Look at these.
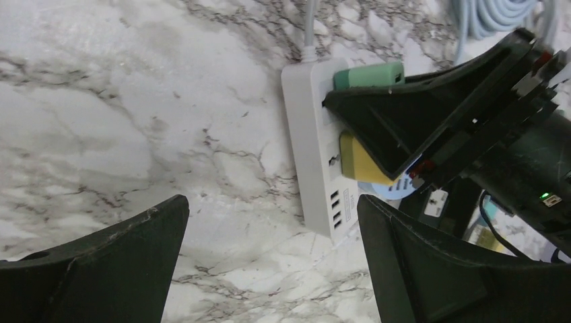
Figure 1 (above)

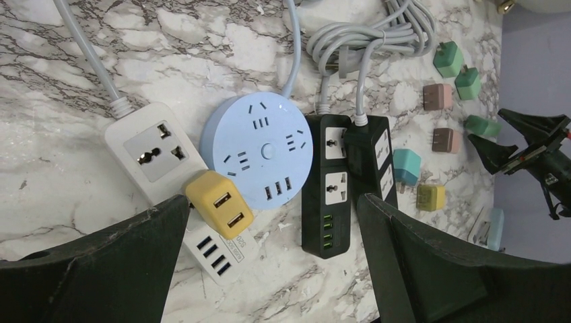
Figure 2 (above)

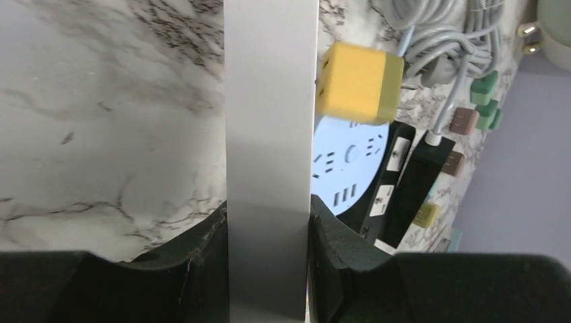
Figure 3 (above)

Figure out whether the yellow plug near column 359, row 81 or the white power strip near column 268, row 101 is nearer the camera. The white power strip.
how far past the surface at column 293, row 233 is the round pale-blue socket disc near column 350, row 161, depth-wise 0.124 metres.
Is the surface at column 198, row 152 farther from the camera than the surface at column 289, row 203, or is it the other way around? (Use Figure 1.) The surface at column 289, row 203.
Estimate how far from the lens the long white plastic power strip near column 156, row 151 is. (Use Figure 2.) 0.209 metres.
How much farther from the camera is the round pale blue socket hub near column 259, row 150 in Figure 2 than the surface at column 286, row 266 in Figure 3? 0.151 metres.
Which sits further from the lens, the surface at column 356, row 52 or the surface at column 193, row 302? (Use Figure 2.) The surface at column 356, row 52.
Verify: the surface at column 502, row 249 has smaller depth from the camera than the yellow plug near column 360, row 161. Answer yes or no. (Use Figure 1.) No.
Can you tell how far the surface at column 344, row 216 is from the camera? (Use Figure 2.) 0.333 metres.
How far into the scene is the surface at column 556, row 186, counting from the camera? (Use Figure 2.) 0.486 metres.
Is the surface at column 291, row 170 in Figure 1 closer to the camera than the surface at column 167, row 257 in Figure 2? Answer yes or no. No.
